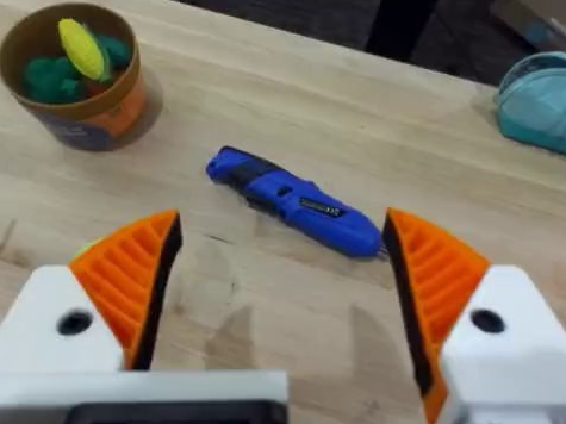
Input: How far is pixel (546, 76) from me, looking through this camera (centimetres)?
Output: About 51.0 centimetres
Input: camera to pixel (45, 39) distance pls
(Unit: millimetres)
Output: About 462 millimetres
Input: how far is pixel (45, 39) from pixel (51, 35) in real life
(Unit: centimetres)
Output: About 0.8 centimetres
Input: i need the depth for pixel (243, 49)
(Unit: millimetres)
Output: About 595 millimetres
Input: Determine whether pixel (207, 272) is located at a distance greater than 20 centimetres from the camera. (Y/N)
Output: Y
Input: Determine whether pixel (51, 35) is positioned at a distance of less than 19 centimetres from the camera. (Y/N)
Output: N
